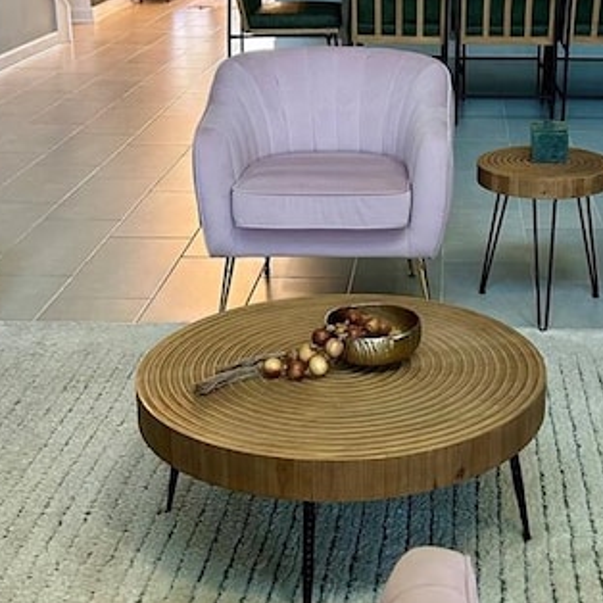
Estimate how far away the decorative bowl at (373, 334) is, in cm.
212.5
